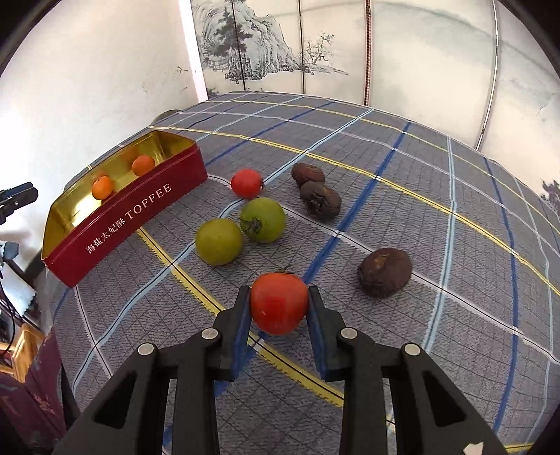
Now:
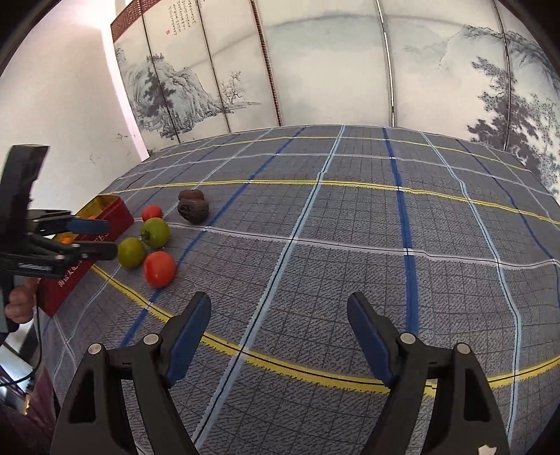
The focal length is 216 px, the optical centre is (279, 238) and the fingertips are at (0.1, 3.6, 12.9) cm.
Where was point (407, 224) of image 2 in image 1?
[516, 299]
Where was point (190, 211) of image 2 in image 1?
[324, 205]
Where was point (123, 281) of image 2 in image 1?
[198, 279]
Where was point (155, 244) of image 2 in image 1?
[262, 238]
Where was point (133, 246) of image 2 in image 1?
[227, 236]
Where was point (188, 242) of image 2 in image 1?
[316, 250]
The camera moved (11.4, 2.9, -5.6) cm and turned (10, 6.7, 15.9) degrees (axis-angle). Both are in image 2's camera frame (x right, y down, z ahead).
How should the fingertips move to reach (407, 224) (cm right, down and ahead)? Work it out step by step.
Match in image 1: (516, 299)
Lens distortion: too large to triangulate
Depth ≈ 18.4 cm
Right of the camera ≈ 12.6 cm
Down from the camera ≈ -1.3 cm
From the fingertips = (right, down, depth) - fingertips = (12.6, -1.3, 18.4) - (0.1, 3.6, 12.9) = (12.5, -4.9, 5.5) cm
Would the fingertips close on that exact spot? no
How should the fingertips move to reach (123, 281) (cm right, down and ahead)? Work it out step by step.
Match in image 1: (198, 279)
Lens distortion: too large to triangulate
Depth ≈ 19.8 cm
Right of the camera ≈ -18.0 cm
Down from the camera ≈ 5.0 cm
From the fingertips = (right, down, depth) - fingertips = (-18.0, 5.0, 19.8) - (0.1, 3.6, 12.9) = (-18.1, 1.4, 6.9) cm
Would the fingertips close on that exact spot? no
